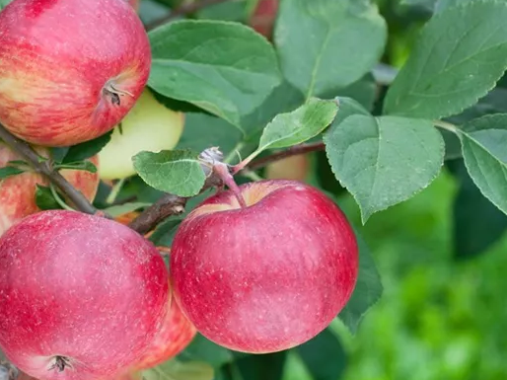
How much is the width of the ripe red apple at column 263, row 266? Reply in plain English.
About 7.3 centimetres, judging by the image.
